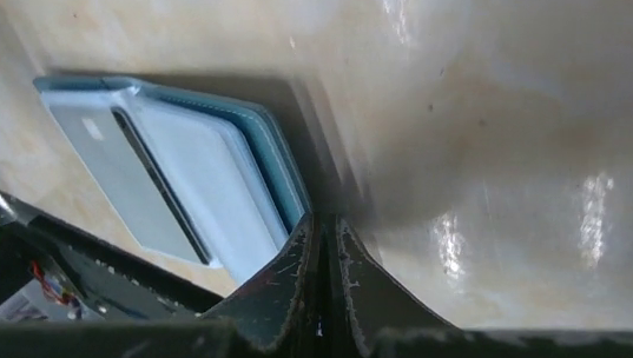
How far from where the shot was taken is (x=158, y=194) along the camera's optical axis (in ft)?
0.727

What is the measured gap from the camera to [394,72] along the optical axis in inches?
4.57

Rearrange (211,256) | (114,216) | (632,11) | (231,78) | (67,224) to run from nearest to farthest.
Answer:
(632,11) < (231,78) < (211,256) < (114,216) < (67,224)

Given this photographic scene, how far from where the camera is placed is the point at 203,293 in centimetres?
33.3

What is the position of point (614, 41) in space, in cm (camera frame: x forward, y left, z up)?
(8.3, -5.1, 2.3)

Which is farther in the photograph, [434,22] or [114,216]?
[114,216]

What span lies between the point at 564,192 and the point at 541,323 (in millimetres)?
50

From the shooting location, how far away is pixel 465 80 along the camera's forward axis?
0.106 m

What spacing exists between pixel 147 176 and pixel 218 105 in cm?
7.4

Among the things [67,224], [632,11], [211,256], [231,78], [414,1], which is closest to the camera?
[632,11]

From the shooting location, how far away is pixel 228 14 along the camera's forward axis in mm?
138

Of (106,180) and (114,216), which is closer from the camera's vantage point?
(106,180)

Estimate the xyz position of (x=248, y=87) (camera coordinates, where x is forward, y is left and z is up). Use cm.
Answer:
(15.4, 2.0, 2.8)

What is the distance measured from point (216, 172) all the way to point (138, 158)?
2.01 inches

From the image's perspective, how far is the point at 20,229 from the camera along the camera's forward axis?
19.87 inches

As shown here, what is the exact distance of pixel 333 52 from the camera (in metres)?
0.124

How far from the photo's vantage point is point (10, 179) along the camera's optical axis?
16.91 inches

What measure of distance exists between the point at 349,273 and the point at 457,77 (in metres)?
0.047

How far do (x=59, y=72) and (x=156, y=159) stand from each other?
7.4cm

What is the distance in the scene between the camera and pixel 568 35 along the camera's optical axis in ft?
0.286

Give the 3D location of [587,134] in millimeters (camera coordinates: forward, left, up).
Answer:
(97, -53, 9)

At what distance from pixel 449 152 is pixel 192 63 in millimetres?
88

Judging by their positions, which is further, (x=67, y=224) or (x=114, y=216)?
(x=67, y=224)
